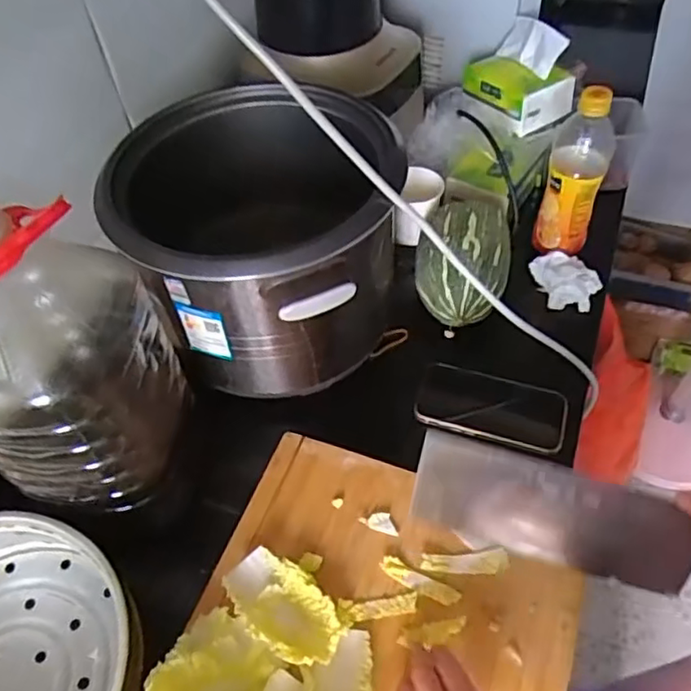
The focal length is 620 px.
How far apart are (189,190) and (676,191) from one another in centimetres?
131.1

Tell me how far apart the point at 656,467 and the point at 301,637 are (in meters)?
1.062

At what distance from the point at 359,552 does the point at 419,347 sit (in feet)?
0.848

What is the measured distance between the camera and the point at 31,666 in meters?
0.512

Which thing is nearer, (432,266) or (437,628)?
(437,628)

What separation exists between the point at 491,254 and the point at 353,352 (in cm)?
18.3

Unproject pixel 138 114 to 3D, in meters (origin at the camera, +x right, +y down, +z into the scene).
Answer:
(-0.276, -0.308, 0.822)

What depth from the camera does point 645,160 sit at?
57.07 inches

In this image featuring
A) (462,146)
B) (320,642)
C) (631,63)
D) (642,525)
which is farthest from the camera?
(631,63)

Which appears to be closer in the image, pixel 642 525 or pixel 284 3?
pixel 642 525

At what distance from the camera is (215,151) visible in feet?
2.162

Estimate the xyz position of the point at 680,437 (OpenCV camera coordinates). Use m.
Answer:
(0.736, 0.201, 1.353)

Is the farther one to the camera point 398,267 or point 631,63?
point 631,63

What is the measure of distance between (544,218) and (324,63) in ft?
1.022

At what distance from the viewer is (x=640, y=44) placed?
1.185 meters

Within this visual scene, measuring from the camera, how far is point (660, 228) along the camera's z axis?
4.799ft

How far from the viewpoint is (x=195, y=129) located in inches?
25.18

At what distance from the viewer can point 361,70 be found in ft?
2.367

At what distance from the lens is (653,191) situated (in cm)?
150.0

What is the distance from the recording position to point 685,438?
4.435ft

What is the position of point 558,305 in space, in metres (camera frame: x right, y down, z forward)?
(0.248, -0.046, 0.716)

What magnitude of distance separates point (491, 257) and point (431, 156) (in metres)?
0.224

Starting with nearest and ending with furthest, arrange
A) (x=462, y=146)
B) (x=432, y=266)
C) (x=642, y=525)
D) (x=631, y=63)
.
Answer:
(x=642, y=525) < (x=432, y=266) < (x=462, y=146) < (x=631, y=63)
